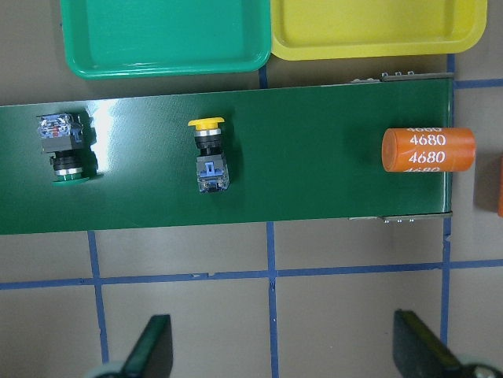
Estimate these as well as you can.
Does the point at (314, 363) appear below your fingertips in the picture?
Yes.
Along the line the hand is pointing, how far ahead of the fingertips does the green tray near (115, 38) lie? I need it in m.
0.324 m.
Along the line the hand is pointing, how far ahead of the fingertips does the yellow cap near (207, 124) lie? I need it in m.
0.241 m.
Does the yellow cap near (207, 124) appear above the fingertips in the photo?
Yes.
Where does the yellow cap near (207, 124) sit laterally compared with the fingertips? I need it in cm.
Left: 6.2 cm.
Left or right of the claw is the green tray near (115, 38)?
Left.
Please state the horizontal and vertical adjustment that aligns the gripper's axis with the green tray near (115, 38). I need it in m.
Left: 0.186 m, up: 0.212 m.
